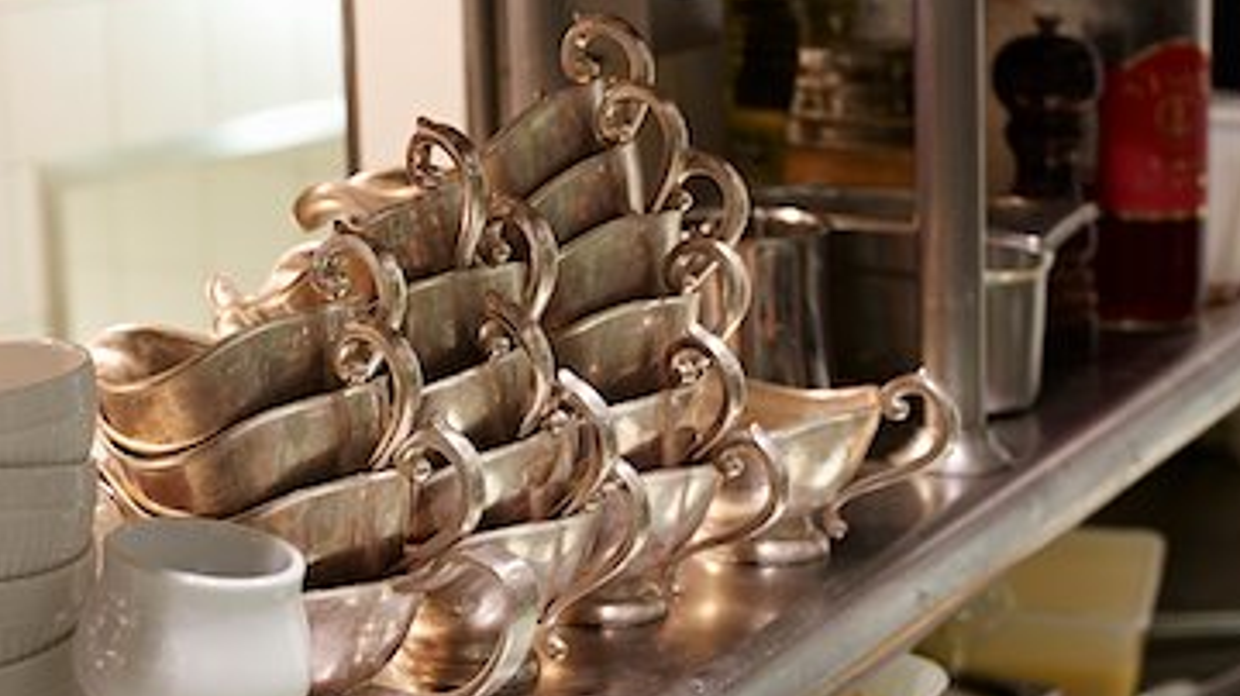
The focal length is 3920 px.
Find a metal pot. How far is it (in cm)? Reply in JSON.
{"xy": [897, 287], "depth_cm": 221.9}
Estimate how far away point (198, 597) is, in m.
1.566
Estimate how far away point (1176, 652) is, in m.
2.906
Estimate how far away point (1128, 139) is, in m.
2.439
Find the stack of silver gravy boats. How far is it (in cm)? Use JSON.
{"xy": [497, 401], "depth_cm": 180.9}
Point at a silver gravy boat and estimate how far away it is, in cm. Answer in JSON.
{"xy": [280, 442], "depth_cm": 169.8}
